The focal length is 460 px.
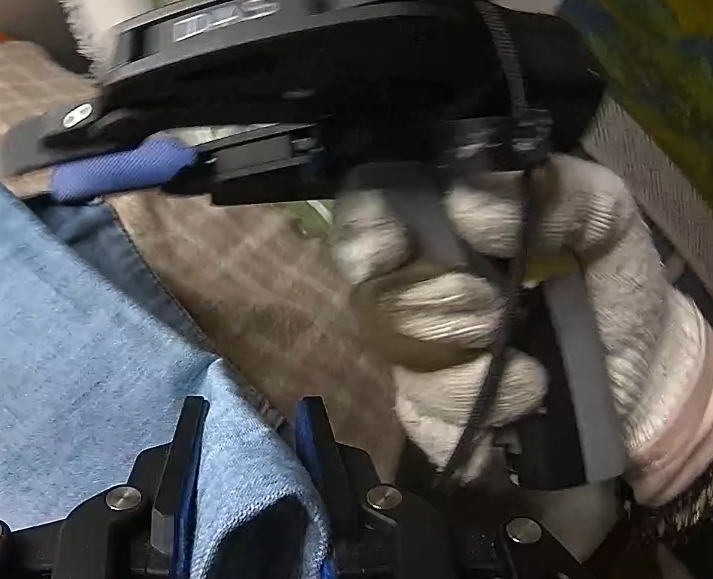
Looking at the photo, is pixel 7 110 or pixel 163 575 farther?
pixel 7 110

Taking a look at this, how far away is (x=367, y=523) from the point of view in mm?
78

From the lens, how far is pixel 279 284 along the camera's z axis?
1.046ft

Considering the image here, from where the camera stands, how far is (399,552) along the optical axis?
6.7 centimetres

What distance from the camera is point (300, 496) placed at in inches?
3.06

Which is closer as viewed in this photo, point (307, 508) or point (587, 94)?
point (307, 508)

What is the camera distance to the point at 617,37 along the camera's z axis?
0.958m

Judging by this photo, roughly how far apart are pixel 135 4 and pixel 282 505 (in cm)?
58.2

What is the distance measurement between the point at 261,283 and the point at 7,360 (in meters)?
0.199

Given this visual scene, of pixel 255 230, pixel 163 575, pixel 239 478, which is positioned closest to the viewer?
pixel 163 575

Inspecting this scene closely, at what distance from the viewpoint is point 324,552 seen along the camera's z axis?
0.236 feet

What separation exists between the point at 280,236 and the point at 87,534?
0.326 meters

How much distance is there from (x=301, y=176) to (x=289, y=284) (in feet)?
0.617

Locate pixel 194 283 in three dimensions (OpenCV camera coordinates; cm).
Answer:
(-9.6, -0.4, 26.4)

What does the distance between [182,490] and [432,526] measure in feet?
0.150

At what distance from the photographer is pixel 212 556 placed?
2.64 inches

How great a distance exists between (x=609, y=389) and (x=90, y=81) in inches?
20.40

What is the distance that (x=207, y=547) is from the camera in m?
0.068

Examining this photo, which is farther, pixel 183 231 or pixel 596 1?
pixel 596 1

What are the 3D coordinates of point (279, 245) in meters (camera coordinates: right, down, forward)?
(-0.060, -0.035, 0.359)

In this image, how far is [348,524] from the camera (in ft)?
0.249

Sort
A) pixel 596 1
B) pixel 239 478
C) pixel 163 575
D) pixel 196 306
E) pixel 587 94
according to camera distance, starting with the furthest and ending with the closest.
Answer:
pixel 596 1, pixel 196 306, pixel 587 94, pixel 239 478, pixel 163 575

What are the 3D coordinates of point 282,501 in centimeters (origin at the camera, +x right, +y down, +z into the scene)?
(-1.2, 3.9, 7.7)
